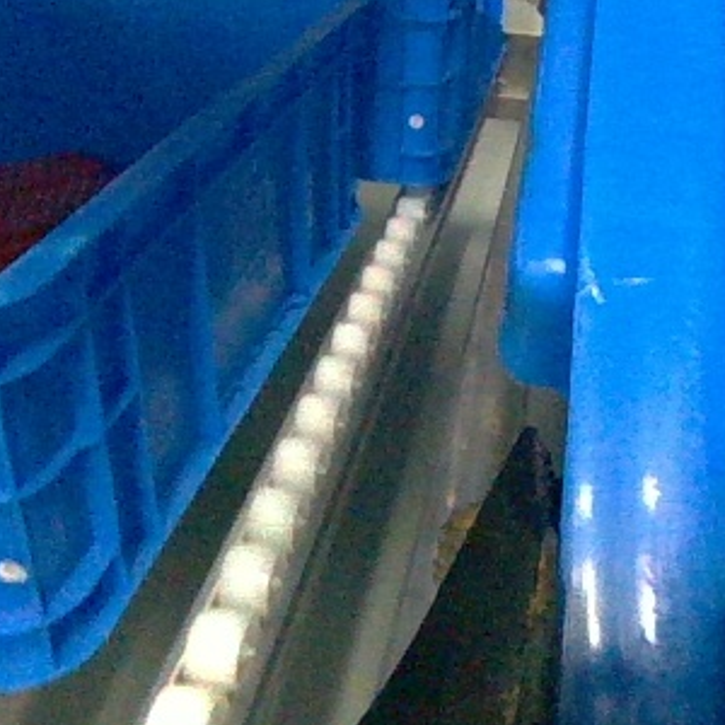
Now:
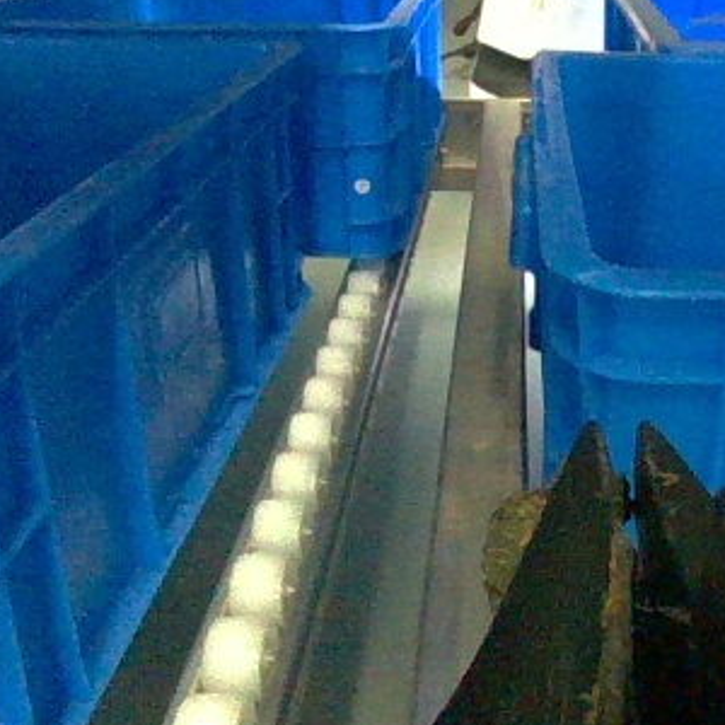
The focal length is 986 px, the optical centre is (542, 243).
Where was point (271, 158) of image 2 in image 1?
[335, 97]
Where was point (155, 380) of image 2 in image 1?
[224, 290]
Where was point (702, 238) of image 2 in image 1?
hidden
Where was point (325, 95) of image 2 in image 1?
[388, 37]
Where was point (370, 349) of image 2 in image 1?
[411, 269]
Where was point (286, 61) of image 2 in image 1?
[354, 11]
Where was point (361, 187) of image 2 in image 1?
[415, 122]
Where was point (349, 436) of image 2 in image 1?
[384, 345]
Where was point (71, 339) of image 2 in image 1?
[161, 258]
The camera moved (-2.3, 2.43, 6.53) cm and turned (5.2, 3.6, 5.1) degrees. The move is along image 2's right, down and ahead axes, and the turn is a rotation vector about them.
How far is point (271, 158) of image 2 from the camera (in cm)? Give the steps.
In image 1: (335, 97)
Lens distortion: small
Without the rotation = (335, 97) rotated by (-5.2, -3.6, -5.1) degrees = (263, 208)
Disparity in y = 208 − 158 = 50 px
Pixels from centre = 208 − 243 = -35 px
Depth = (focal length × move down − pixels from centre × move ahead) / disparity = (986 × 2.43 − (-35) × 6.53) / 50 = (2395.98 − (-228.55)) / 50 = 2624.53 / 50 = 52.5 cm
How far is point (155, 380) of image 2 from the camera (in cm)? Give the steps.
In image 1: (224, 290)
Lens distortion: small
Without the rotation = (224, 290) rotated by (-5.2, -3.6, -5.1) degrees = (160, 414)
Disparity in y = 414 − 380 = 34 px
Pixels from centre = 414 − 243 = 171 px
Depth = (focal length × move down − pixels from centre × move ahead) / disparity = (986 × 2.43 − 171 × 6.53) / 34 = (2395.98 − 1116.63) / 34 = 1279.35 / 34 = 37.6 cm
